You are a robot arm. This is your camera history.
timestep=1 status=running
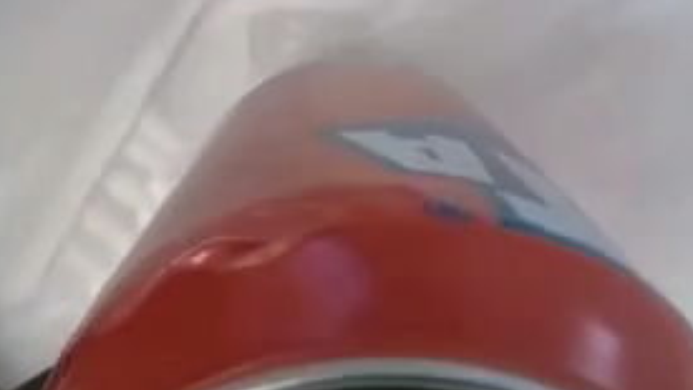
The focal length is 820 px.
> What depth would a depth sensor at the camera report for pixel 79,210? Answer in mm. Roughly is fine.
196 mm
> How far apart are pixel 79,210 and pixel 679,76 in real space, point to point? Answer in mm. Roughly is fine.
135 mm
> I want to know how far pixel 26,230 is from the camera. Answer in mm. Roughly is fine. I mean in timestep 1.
200 mm
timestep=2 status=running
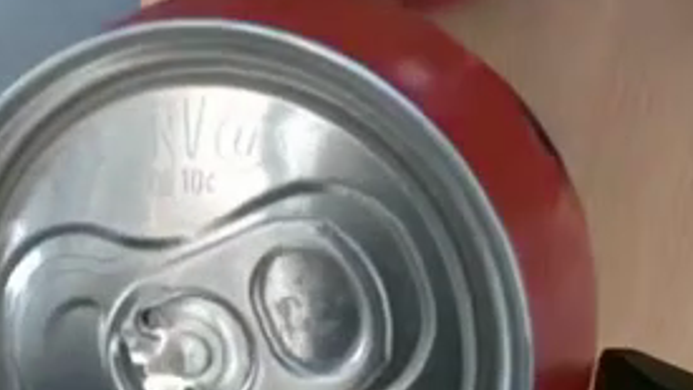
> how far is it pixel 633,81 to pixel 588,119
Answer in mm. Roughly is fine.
11 mm
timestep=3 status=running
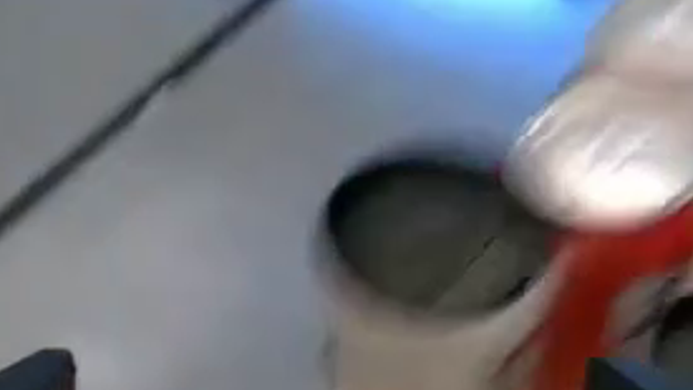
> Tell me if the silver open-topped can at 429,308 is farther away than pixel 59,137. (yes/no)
no
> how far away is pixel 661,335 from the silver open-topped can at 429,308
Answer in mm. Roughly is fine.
46 mm
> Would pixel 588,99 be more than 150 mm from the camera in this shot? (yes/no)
yes
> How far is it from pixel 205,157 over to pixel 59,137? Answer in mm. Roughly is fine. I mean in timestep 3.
404 mm
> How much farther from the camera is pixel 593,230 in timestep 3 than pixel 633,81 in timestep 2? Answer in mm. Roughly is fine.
72 mm
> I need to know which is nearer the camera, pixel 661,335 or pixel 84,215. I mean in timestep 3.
pixel 661,335
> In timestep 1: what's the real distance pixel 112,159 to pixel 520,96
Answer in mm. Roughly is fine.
93 mm
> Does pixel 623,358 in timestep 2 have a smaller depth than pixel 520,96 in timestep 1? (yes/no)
yes
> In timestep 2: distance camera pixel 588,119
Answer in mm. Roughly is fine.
173 mm
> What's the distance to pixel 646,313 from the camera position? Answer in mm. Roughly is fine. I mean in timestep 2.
176 mm
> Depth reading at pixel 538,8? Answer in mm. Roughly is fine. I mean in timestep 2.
174 mm
